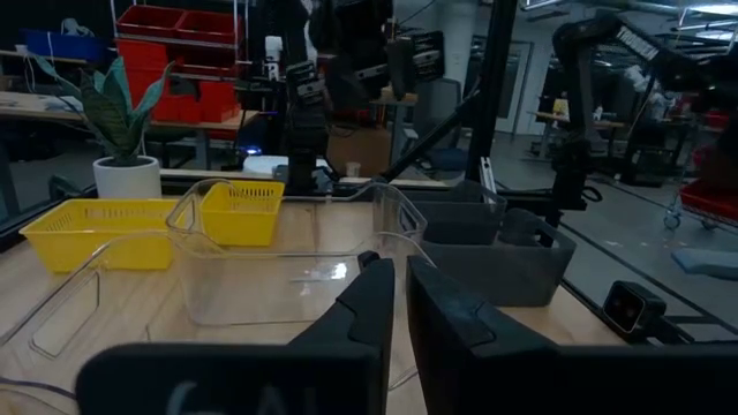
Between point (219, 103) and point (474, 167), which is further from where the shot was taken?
Point (219, 103).
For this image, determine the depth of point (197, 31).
345.8 centimeters.
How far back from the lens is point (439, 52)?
46.0 centimeters.
